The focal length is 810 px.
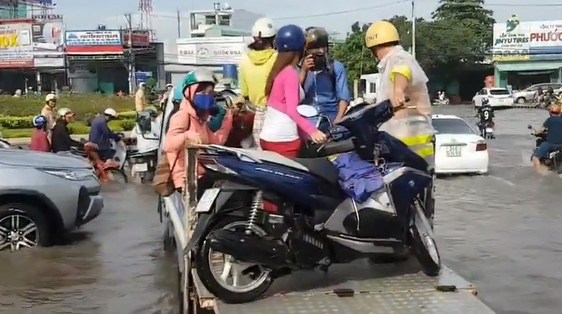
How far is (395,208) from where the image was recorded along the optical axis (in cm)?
550

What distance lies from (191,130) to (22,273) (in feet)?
8.87

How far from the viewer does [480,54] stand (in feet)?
225

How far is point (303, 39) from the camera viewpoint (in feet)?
18.8

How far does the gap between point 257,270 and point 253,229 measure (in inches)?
11.5

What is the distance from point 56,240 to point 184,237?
3634 millimetres

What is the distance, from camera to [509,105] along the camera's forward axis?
173 feet

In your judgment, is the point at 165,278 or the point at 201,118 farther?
the point at 165,278

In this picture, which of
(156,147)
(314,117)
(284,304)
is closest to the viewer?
(284,304)

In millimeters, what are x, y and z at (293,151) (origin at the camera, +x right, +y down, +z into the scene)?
(91, -41, 5821)

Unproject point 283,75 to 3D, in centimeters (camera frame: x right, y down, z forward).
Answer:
(2, -57, 569)

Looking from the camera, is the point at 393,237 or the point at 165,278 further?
the point at 165,278

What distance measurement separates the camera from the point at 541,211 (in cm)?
1179

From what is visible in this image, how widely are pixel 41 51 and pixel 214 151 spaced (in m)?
56.2

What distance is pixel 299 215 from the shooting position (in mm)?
5314

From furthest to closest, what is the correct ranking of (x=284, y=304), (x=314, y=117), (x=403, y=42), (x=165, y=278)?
(x=403, y=42)
(x=165, y=278)
(x=314, y=117)
(x=284, y=304)

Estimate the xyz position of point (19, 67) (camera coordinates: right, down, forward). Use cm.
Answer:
(-1899, -648, 5914)

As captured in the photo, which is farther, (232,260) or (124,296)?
(124,296)

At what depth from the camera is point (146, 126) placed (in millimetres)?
13748

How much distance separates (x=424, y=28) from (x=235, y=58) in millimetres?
17022

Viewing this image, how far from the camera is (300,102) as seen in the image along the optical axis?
19.4 ft

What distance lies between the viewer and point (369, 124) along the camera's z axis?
18.0ft

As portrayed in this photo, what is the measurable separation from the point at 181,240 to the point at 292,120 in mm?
1247
